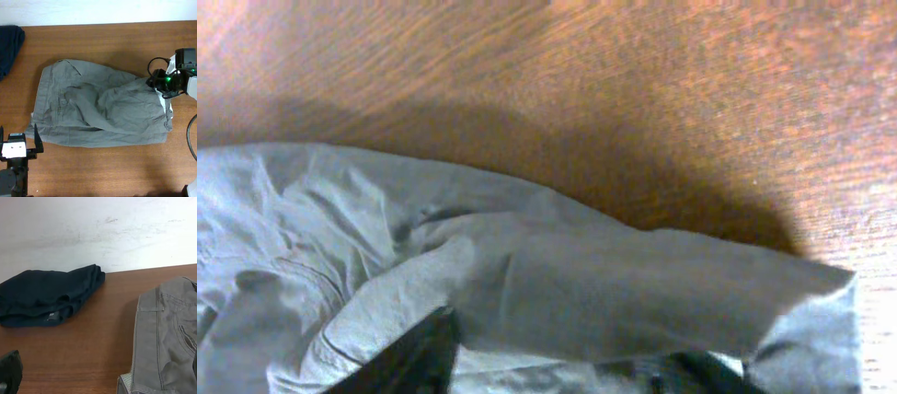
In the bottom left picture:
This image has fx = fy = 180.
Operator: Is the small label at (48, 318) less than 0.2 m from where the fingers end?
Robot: no
